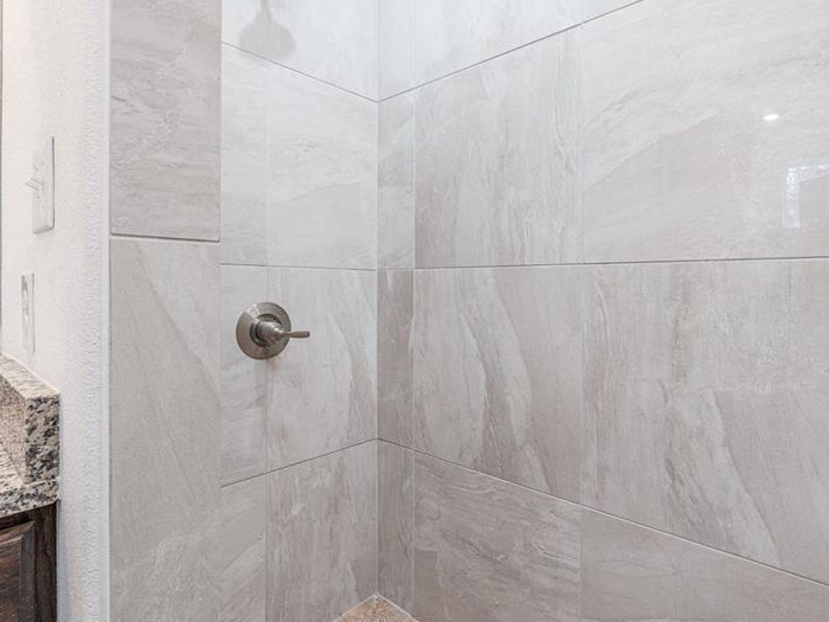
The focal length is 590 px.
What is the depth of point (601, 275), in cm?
92.1
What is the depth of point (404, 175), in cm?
122.4
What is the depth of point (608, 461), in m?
0.911
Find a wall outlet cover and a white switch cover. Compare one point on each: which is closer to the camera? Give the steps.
Wall outlet cover: at (27, 311), depth ≈ 84.9 cm
White switch cover: at (42, 190), depth ≈ 71.9 cm
Comparison: 71.9 < 84.9
Closer to the camera: white switch cover
